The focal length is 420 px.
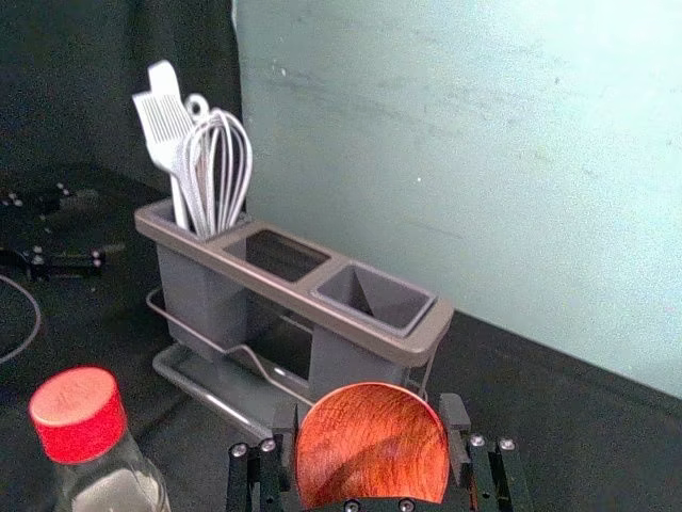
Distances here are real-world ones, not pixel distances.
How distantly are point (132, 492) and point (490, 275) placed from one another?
0.727 m

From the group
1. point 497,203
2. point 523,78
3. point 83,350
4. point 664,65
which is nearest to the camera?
point 83,350

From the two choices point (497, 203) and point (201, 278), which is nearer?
point (201, 278)

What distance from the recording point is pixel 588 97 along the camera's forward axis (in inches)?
24.06

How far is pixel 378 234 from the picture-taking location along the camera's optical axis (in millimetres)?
887

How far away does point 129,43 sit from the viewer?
2.458 feet

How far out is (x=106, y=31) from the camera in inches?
28.17

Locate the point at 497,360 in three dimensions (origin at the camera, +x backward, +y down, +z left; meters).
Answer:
(-0.451, 0.111, -0.169)

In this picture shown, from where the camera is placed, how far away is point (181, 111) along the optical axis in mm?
288

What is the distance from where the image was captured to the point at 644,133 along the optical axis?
0.596m

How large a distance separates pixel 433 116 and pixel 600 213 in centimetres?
31.6

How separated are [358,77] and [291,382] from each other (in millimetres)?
598

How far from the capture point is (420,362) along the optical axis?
22.2cm

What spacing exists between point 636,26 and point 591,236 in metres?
0.303

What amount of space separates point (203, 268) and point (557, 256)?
25.15 inches

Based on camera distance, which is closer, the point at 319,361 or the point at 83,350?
the point at 319,361

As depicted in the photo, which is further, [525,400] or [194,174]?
[525,400]

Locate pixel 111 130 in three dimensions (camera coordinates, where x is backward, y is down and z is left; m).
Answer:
(-0.800, -0.243, 0.440)

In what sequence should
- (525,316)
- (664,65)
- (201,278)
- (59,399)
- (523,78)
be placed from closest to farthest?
(59,399)
(201,278)
(664,65)
(523,78)
(525,316)

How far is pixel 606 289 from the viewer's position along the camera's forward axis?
0.708 meters

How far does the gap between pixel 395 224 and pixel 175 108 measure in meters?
0.618

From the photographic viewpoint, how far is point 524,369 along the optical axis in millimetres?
443

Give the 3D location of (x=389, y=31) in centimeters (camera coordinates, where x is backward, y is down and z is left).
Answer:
(-70.9, -38.4, -8.4)
